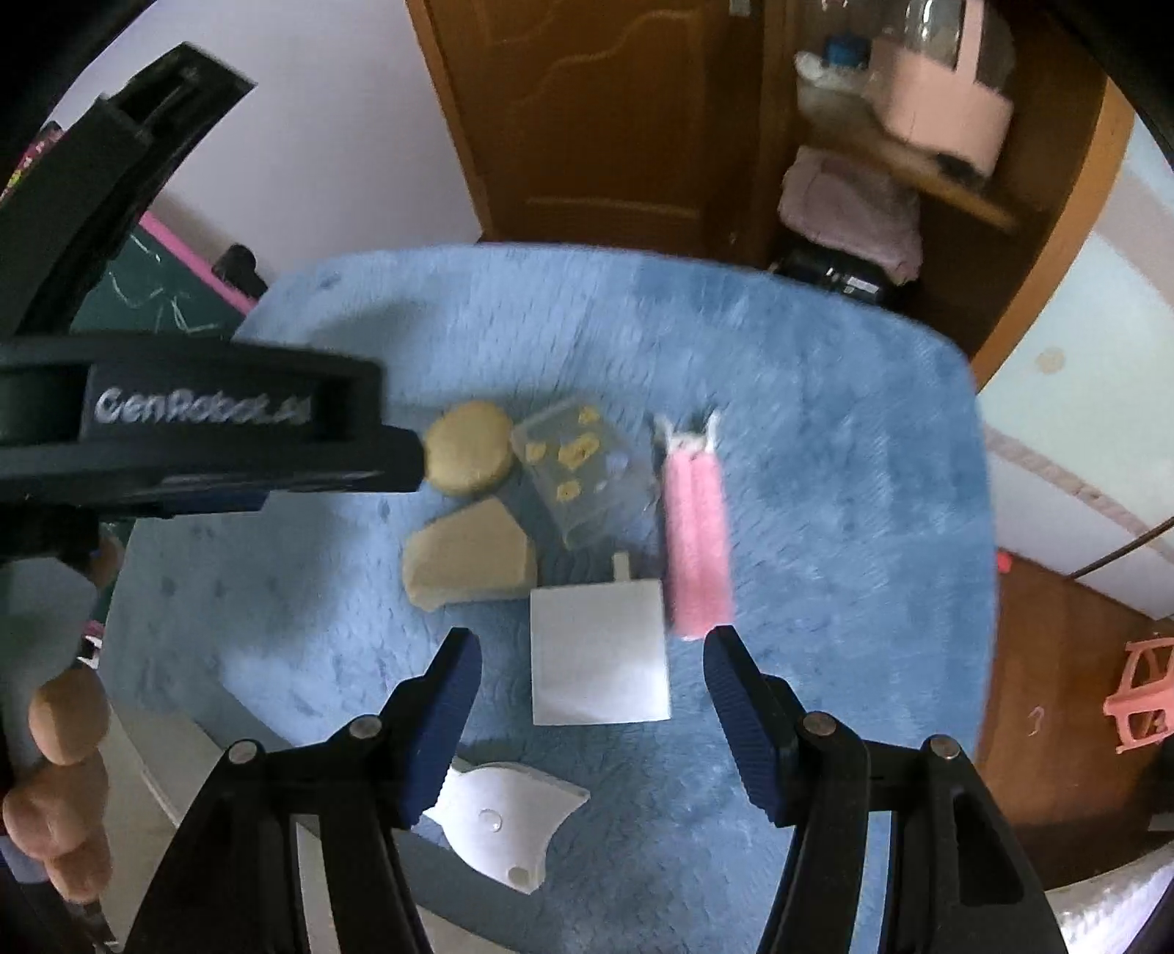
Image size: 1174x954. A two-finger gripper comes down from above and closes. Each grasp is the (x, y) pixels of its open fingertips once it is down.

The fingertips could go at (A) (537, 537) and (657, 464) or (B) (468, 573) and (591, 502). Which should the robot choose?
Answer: A

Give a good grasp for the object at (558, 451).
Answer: [[521, 509], [640, 441]]

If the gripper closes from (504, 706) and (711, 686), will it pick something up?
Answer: Yes

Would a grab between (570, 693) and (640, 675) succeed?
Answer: No

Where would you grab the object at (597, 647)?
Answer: [[519, 659], [691, 650]]

